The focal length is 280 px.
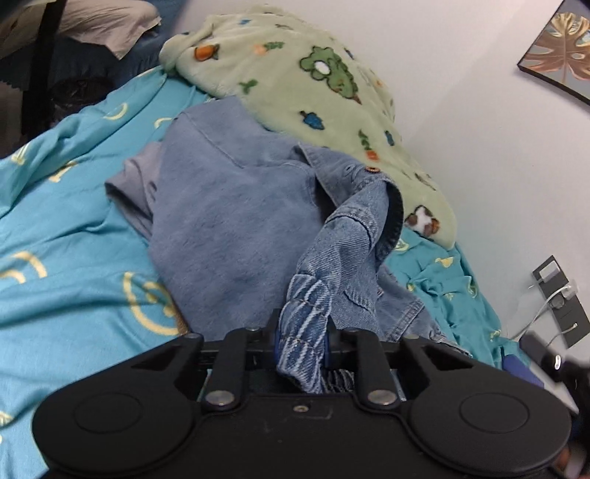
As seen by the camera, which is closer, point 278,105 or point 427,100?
point 278,105

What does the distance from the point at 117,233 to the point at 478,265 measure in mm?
876

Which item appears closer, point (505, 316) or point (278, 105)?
point (278, 105)

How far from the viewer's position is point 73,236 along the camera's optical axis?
0.176m

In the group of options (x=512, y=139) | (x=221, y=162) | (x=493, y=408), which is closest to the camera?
(x=493, y=408)

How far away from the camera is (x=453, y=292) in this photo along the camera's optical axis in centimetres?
51.9

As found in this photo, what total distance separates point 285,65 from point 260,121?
6.40 inches

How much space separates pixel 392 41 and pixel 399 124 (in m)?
0.410

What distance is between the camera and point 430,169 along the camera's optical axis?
102.9 centimetres

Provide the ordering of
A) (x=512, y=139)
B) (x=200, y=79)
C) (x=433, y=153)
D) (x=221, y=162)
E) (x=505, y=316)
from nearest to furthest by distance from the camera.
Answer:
(x=221, y=162) < (x=200, y=79) < (x=505, y=316) < (x=512, y=139) < (x=433, y=153)

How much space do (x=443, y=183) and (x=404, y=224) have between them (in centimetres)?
52.7

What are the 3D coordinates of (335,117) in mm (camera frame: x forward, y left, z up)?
(547, -73, 297)

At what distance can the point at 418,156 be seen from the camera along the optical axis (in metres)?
1.118

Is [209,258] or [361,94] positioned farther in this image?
[361,94]

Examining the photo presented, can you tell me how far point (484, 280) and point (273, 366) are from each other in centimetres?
80.6

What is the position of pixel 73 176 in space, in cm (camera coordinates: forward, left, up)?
(20.8, 24.3, 8.1)

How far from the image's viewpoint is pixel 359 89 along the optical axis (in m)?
0.620

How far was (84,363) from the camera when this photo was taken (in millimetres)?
128

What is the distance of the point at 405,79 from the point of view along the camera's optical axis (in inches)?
38.26

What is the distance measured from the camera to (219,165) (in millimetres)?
213

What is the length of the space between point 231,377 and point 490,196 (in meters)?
0.948

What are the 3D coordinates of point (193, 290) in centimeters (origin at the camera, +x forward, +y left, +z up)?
(15.6, 6.6, -2.3)

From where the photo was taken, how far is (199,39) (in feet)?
1.426
